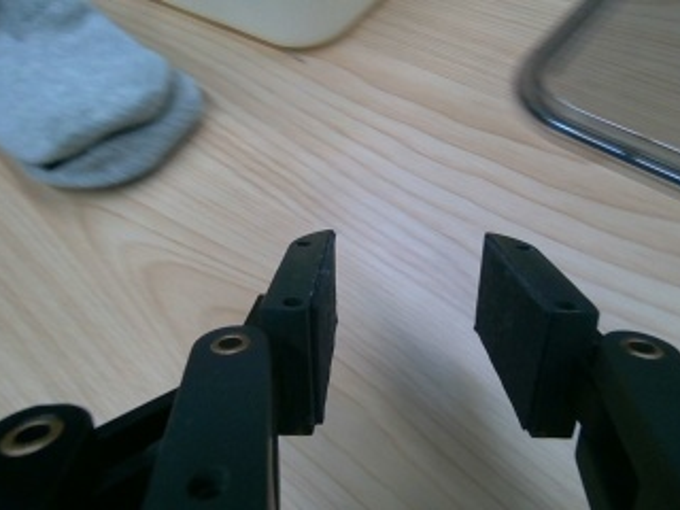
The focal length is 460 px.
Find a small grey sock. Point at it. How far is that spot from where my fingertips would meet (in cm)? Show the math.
Where the fingertips would meet: pixel (407, 281), depth ~ 11.2 cm
Small grey sock: pixel (126, 156), depth ~ 17.5 cm
Ahead = object depth - fingertip depth = 17.5 - 11.2 = 6.3 cm
Right of the fingertips ~ -10.2 cm
Down from the fingertips ~ -4.4 cm
Total distance = sqrt(ahead**2 + right**2 + down**2) = sqrt(6.3**2 + (-10.2)**2 + (-4.4)**2) = 12.8 cm
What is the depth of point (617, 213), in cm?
14.5
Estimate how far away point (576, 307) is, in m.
0.071
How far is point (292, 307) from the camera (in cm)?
7.4
